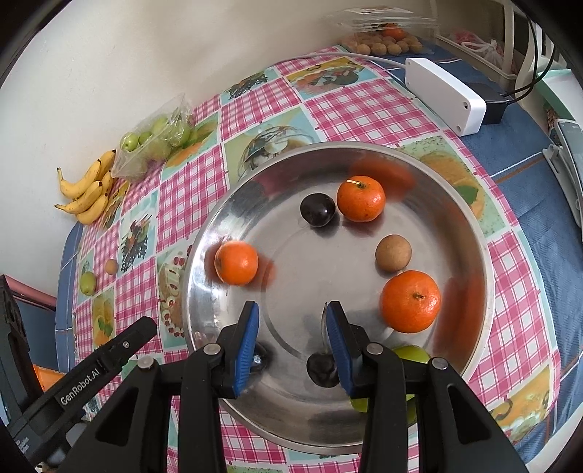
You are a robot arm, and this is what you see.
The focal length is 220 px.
Input: Could you check which is nearer to the camera, the spot at pixel column 122, row 338 or the spot at pixel column 259, row 281?
A. the spot at pixel column 122, row 338
B. the spot at pixel column 259, row 281
Output: A. the spot at pixel column 122, row 338
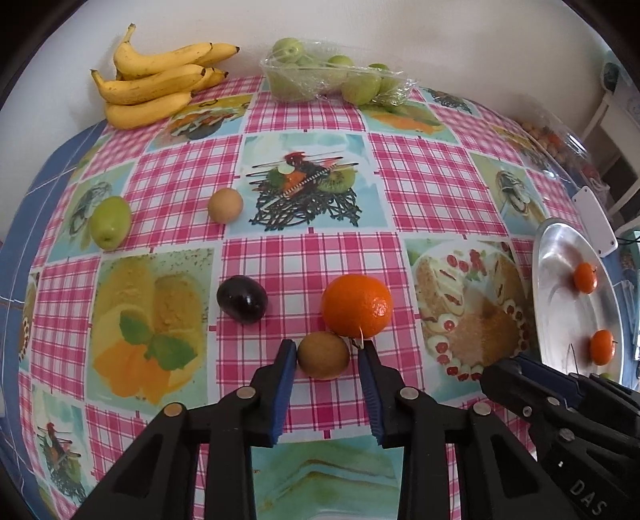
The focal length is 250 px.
Input: Could you check which is nearer to the camera, the spot at pixel column 512, row 348 or the spot at pixel column 377, row 361?
A. the spot at pixel column 377, row 361
B. the spot at pixel column 512, row 348
Output: A. the spot at pixel column 377, row 361
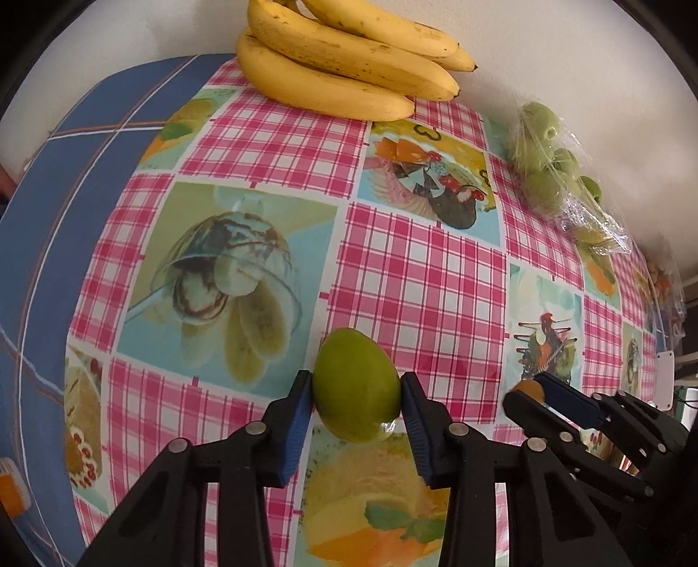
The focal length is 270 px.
Input: Could you check which is nearer to the camera, the spot at pixel column 424, row 473 or the spot at pixel column 306, row 479?
A. the spot at pixel column 306, row 479
B. the spot at pixel column 424, row 473
Output: B. the spot at pixel column 424, row 473
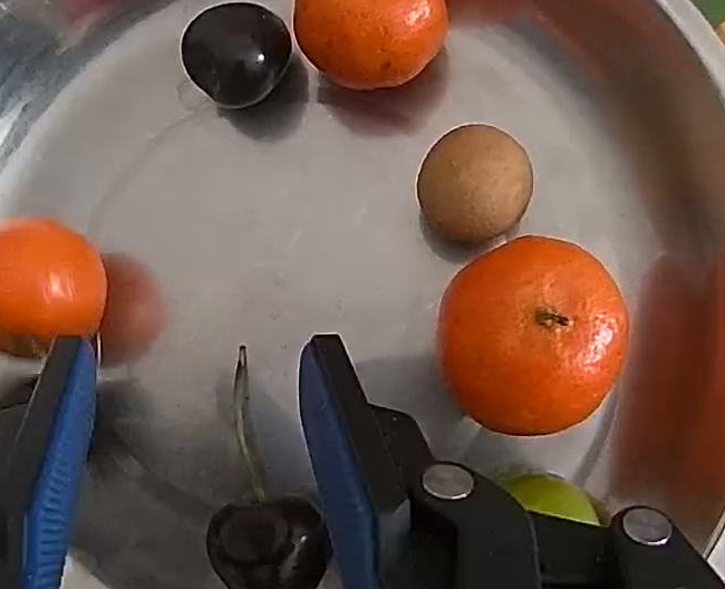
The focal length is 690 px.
Input: Could you check which is nearer to the camera, the spot at pixel column 138, row 286 or the spot at pixel column 216, row 521?
A. the spot at pixel column 216, row 521
B. the spot at pixel column 138, row 286
Output: A. the spot at pixel column 216, row 521
